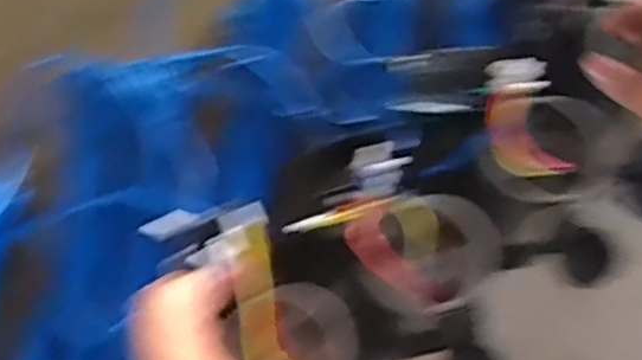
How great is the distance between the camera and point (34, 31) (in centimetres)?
131.0

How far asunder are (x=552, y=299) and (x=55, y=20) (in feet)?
3.355

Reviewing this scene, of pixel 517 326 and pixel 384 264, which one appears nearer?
pixel 384 264

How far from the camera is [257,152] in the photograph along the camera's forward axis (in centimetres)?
72.3

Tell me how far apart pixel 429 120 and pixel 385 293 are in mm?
186

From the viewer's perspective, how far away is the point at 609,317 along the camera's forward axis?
0.702m

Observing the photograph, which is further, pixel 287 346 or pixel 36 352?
pixel 36 352

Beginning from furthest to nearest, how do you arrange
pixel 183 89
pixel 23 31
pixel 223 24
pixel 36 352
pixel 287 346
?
pixel 23 31
pixel 223 24
pixel 183 89
pixel 36 352
pixel 287 346

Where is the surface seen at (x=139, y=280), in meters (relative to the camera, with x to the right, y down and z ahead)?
(-0.173, 0.095, 0.671)

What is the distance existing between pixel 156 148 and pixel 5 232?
0.543 ft

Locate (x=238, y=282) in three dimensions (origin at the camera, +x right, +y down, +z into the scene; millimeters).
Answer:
(-62, 77, 531)

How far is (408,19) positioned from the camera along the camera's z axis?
75.9cm

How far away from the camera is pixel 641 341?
69.7 cm

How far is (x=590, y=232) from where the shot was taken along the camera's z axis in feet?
2.261

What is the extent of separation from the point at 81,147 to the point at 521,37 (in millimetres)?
471

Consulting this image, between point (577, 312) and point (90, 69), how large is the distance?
567 mm

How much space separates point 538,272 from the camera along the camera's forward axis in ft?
2.330

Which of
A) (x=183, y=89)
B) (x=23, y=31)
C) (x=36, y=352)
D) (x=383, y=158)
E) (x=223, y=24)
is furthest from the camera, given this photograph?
(x=23, y=31)

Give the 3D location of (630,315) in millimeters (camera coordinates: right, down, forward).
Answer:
(308, 135, 694)

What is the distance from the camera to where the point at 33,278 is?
0.679m

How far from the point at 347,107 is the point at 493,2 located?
19.9 centimetres

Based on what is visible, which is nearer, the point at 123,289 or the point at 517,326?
the point at 123,289

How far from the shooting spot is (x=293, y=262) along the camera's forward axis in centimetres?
59.4
